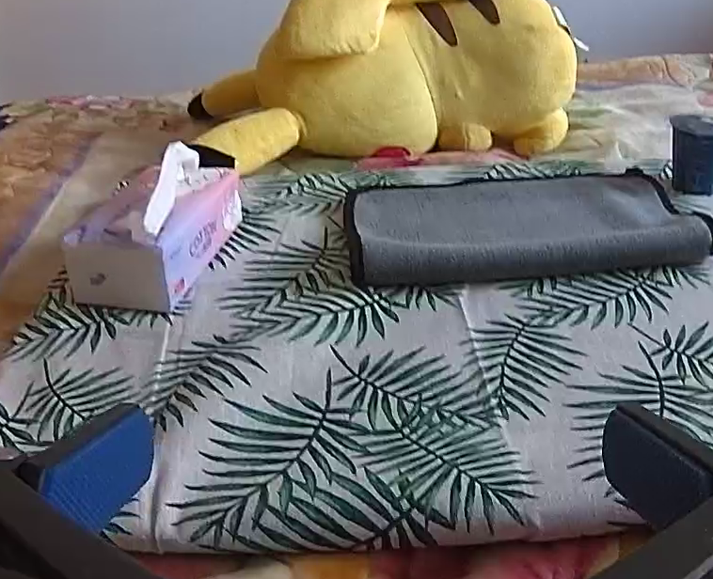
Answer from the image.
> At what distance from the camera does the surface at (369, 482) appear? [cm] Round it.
32 centimetres
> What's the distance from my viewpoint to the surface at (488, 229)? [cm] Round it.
54 centimetres
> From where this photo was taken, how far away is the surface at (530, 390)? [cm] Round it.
38 centimetres
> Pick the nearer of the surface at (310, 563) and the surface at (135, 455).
the surface at (135, 455)
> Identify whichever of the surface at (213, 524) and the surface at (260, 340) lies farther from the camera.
the surface at (260, 340)
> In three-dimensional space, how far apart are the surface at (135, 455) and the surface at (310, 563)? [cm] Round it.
20 centimetres
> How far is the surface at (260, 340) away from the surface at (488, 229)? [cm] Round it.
21 centimetres
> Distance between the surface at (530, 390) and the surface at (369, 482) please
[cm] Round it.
11 centimetres
